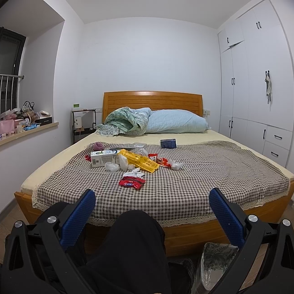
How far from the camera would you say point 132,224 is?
12.28 inches

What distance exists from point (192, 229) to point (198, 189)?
0.580ft

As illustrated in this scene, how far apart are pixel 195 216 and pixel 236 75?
232.0cm

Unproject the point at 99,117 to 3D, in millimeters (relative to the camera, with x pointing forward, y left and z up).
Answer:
(2340, 845, 524)

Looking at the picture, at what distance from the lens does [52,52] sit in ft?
4.41

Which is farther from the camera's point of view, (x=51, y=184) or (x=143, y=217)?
(x=51, y=184)

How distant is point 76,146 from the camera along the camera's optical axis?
1.13 m

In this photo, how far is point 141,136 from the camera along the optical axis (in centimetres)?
154.5

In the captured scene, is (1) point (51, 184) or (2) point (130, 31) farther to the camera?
(2) point (130, 31)

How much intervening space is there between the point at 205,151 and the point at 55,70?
214.1cm

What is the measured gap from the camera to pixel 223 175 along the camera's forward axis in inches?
25.05

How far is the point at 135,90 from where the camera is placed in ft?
7.49

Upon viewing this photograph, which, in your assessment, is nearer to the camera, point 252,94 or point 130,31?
point 252,94

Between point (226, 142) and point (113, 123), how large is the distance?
1208 mm

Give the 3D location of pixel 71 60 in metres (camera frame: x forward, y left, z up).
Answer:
(1.802, 1.314, 1.501)

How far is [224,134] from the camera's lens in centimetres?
229.6

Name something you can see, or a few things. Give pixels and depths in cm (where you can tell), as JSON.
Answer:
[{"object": "window sill", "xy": [29, 133]}, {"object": "blue box", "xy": [168, 143], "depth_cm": 111.9}, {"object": "white carton", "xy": [105, 158], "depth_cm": 74.0}, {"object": "bed", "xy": [198, 235], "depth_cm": 51.3}, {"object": "yellow wrapper", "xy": [141, 161], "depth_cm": 71.0}, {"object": "checked cloth", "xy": [198, 181], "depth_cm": 60.1}]

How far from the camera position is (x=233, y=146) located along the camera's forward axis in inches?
43.43
